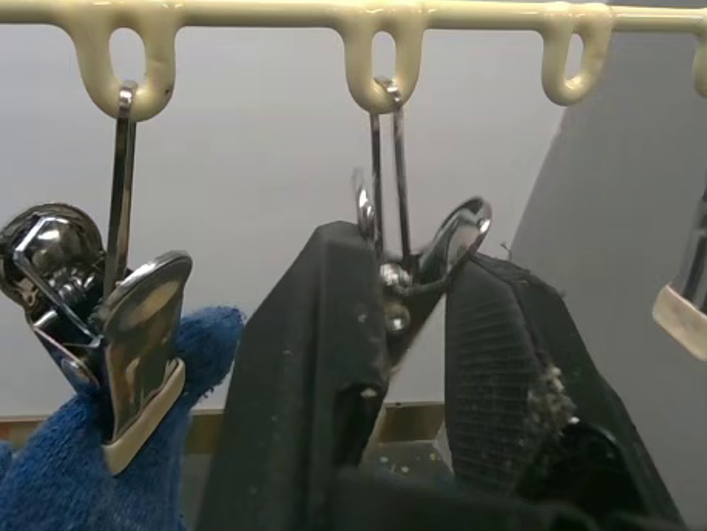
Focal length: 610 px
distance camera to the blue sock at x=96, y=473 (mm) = 110
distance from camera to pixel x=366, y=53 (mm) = 117
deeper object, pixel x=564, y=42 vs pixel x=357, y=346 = pixel x=564, y=42
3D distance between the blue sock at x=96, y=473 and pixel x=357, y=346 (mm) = 69
